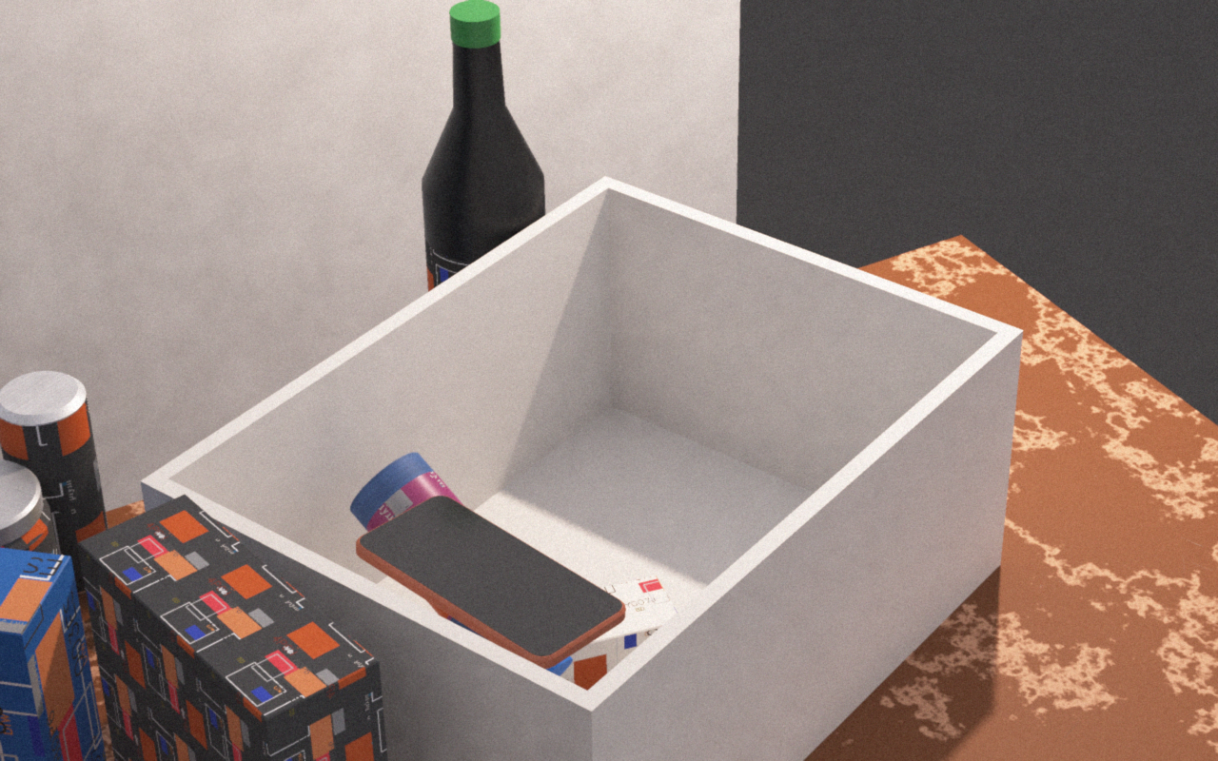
Compute the depth of the point at (464, 262) in camera coordinates. Answer in a sentence.
The point at (464, 262) lies at roughly 1.51 m from the camera.
Straight-line distance, the point at (658, 504) to the can at (56, 454)? Answer in a sentence.
In the real scene, the point at (658, 504) and the can at (56, 454) are separated by 0.37 m, point to point.
What's the camera depth reading for the can at (56, 454)? Answer in a sentence.
The can at (56, 454) has a depth from the camera of 1.42 m.
Which is farther out, the point at (736, 311) or the phone at (491, 581)? Answer in a sentence.
Of the point at (736, 311) and the phone at (491, 581), the one sitting further away is the point at (736, 311).
Is the point at (452, 532) farther from the camera than the point at (658, 504)? Yes or no?
No.
Give the depth of the point at (13, 160) relative to the camera. Answer in a sentence.
Measured from the camera, the point at (13, 160) is 1.77 m away.
